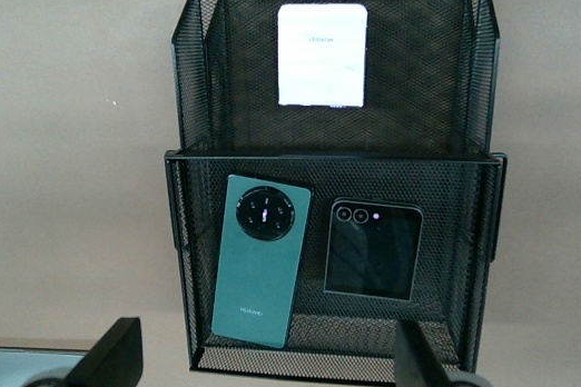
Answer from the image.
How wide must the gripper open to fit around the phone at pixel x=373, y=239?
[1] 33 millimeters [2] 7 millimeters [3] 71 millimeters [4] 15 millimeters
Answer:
3
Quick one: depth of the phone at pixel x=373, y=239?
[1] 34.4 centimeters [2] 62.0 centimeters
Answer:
1
